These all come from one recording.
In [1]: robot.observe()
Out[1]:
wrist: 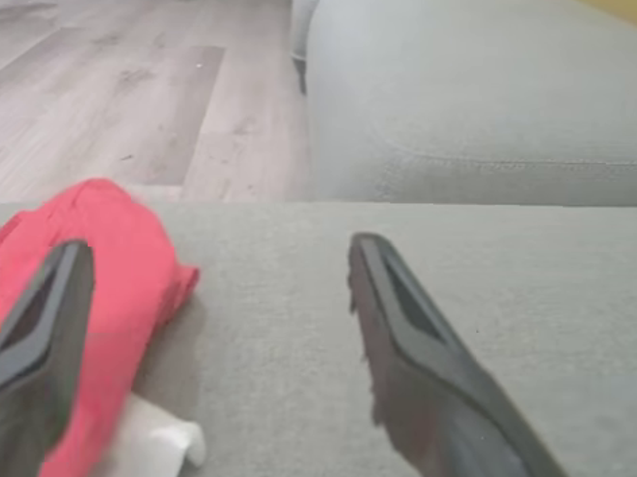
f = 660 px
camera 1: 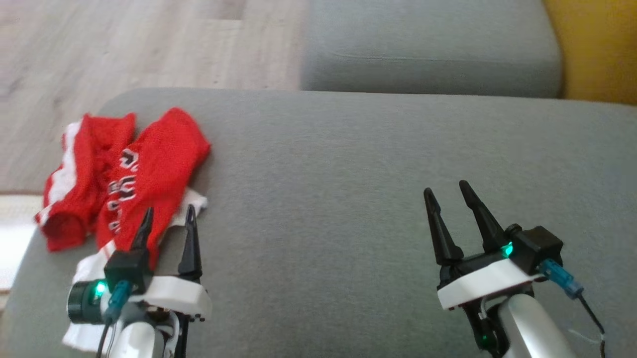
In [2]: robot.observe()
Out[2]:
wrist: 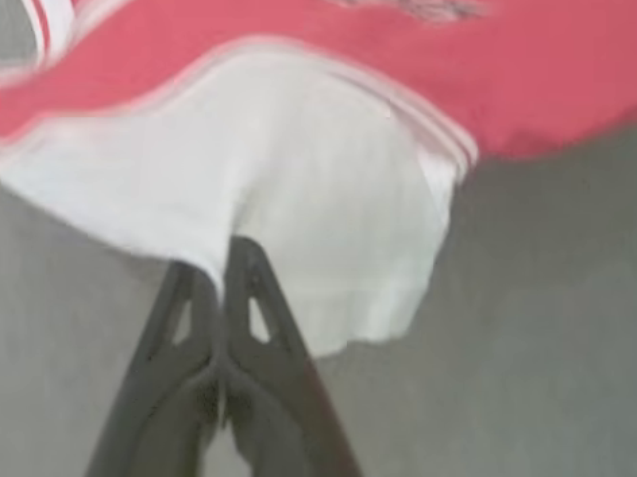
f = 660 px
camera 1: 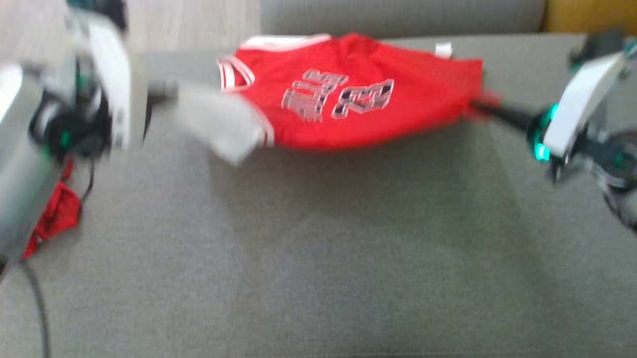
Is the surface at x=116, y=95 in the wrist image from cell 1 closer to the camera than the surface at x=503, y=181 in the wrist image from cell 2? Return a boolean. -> False
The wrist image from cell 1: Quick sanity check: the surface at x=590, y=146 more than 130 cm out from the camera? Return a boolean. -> False
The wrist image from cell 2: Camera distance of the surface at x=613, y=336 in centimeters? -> Approximately 33.0 cm
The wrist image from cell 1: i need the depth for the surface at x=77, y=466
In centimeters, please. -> Approximately 20.9 cm
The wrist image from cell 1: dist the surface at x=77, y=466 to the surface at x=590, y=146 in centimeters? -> Approximately 63.3 cm
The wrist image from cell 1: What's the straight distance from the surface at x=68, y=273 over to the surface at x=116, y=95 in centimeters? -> Approximately 187.0 cm
